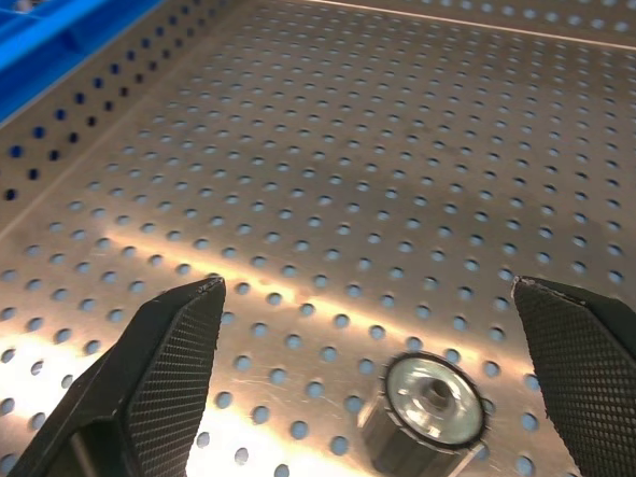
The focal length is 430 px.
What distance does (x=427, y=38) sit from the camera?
14.98 inches

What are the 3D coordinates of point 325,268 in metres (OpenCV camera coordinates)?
(0.004, 0.017, 0.238)

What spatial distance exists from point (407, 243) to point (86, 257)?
18.4 cm

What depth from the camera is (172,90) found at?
33.9 cm

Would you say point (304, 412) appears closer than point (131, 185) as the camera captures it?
Yes

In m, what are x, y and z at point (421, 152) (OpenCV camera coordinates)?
(0.070, -0.059, 0.292)

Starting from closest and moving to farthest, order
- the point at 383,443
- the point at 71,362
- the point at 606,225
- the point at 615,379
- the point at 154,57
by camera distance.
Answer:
the point at 615,379 < the point at 383,443 < the point at 71,362 < the point at 606,225 < the point at 154,57

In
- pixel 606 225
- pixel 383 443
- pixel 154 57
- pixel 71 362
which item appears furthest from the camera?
pixel 154 57

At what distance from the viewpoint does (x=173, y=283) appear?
23.1cm

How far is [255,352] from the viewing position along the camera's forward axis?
207mm

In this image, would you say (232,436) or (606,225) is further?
(606,225)

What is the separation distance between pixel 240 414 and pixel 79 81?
0.236 metres

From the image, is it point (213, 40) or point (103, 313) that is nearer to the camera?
point (103, 313)

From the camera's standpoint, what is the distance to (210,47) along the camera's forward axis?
0.378m

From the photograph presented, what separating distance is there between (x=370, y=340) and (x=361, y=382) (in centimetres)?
2.2

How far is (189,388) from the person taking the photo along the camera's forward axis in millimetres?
78

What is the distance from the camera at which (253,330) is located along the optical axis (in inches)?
8.43

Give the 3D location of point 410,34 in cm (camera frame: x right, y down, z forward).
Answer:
(8.3, -18.3, 38.5)

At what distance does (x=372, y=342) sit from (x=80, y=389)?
0.530 feet

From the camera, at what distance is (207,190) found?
0.911ft

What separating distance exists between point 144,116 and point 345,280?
8.06 inches

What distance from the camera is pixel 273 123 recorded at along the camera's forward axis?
31.5 cm
